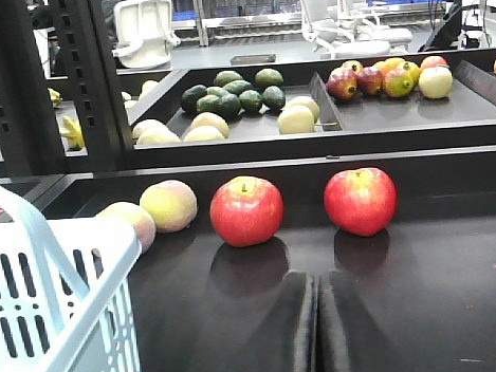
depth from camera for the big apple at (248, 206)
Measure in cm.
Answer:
67.1 centimetres
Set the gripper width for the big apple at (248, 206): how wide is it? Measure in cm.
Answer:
9.6 centimetres
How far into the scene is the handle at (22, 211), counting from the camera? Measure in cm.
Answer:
30.1 centimetres
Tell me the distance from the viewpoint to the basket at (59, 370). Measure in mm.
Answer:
304 millimetres
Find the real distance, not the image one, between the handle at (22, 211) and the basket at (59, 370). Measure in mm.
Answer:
94 millimetres
